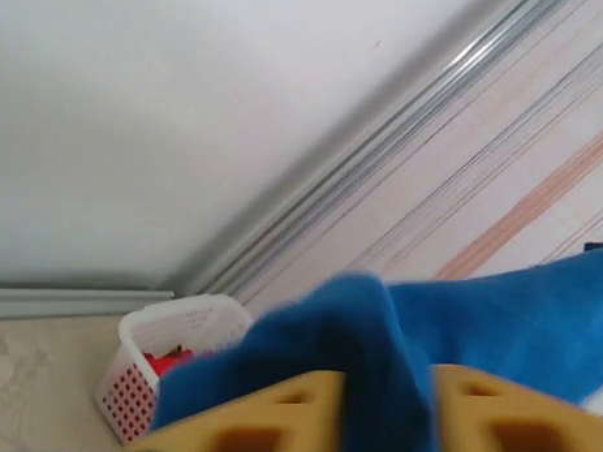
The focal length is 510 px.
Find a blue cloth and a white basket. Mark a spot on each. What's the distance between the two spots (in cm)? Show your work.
Blue cloth: at (564, 327), depth ≈ 13.6 cm
White basket: at (209, 323), depth ≈ 74.4 cm
Offset in the image plane ≈ 33.2 cm
Depth offset = 74.4 - 13.6 = 60.8 cm
Distance = sqrt(offset in the image plane^2 + depth offset^2) = sqrt(33.2^2 + 60.8^2) = 69.3 cm
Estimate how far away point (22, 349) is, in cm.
54.2
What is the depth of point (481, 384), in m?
0.082
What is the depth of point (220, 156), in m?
0.755
